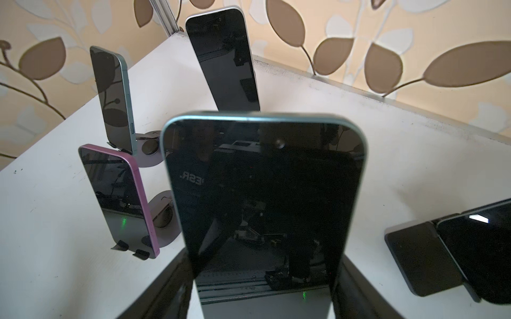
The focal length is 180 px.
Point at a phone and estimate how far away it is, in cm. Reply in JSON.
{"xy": [217, 28], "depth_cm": 21.3}
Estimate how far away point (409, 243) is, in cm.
24.3
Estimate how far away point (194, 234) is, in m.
0.080
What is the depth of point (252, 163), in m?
0.064
